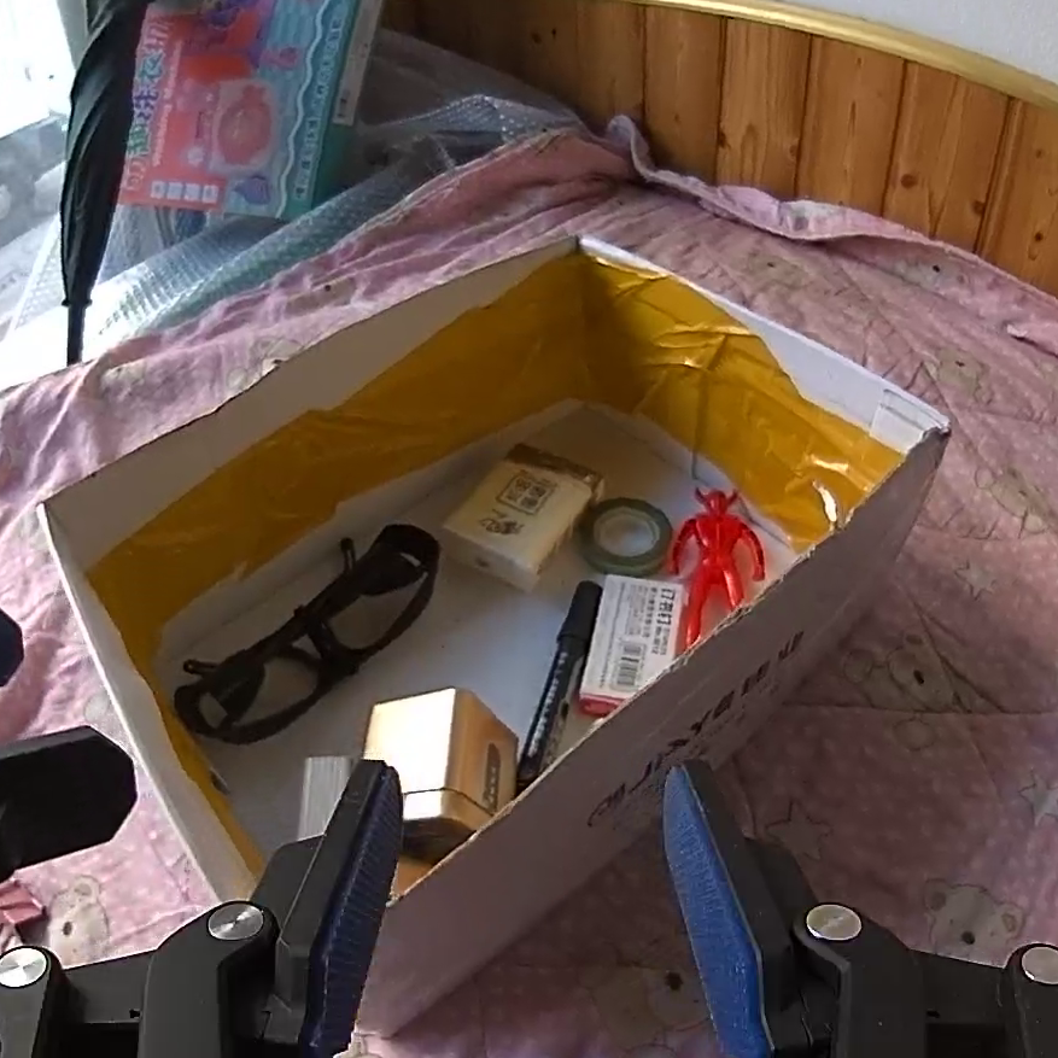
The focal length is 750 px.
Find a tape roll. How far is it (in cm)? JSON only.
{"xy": [632, 531], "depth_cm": 38.8}
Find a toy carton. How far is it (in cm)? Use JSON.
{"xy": [280, 6], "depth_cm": 57.0}
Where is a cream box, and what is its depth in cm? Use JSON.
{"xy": [521, 507], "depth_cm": 37.5}
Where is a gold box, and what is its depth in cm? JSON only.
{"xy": [443, 754], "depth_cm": 25.5}
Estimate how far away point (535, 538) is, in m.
0.363
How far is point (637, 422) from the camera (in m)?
0.426
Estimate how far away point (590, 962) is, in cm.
25.6
